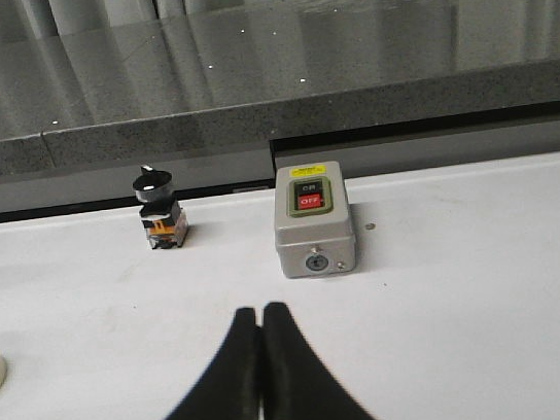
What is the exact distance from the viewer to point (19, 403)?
0.330 m

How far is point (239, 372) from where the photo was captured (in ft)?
0.272

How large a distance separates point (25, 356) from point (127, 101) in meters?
0.291

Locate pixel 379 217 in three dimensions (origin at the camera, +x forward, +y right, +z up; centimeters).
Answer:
(45.2, 8.7, -0.7)

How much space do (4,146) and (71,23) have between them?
2.116 feet

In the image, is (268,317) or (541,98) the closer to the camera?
(268,317)

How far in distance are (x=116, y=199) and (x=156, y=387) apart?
10.59 inches

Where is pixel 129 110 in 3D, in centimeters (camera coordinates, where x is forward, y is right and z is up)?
(51.8, -15.6, 10.3)

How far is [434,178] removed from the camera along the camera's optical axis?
0.494m

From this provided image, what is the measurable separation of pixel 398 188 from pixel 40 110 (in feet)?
1.320

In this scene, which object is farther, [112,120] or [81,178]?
[81,178]

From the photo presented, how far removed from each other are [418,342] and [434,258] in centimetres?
8.7

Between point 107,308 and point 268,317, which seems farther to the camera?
point 107,308

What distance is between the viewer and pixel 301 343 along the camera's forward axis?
0.094m

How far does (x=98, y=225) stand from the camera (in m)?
0.516

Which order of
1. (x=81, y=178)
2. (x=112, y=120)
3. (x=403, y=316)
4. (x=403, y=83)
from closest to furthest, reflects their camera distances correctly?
(x=403, y=316) < (x=403, y=83) < (x=112, y=120) < (x=81, y=178)

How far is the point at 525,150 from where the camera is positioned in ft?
1.660

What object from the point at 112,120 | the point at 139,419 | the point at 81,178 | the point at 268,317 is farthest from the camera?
the point at 81,178

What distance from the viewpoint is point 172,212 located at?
444mm

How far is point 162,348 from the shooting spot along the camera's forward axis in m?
0.355

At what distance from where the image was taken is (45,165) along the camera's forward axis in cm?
50.9

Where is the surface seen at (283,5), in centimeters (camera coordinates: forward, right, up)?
(91.9, 0.6, 37.0)

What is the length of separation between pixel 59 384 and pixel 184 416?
1.027 feet
